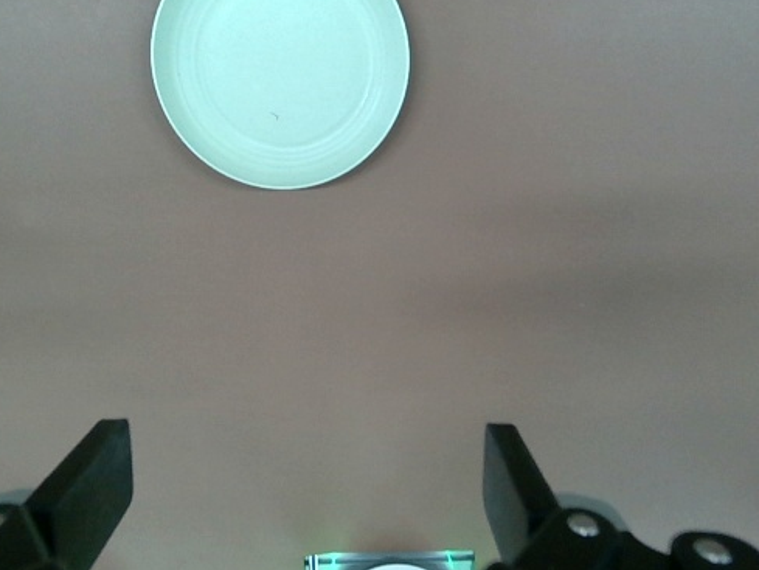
What is the separation between the fingertips and the pale green plate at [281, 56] in millimeters? -> Approximately 433 mm.
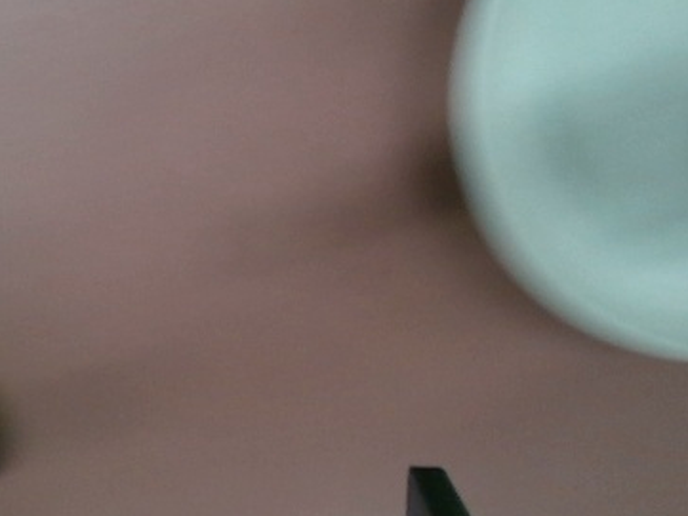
What is the separation between the fingertips and the pale green plate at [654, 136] in millimeters? -> Approximately 225 mm.
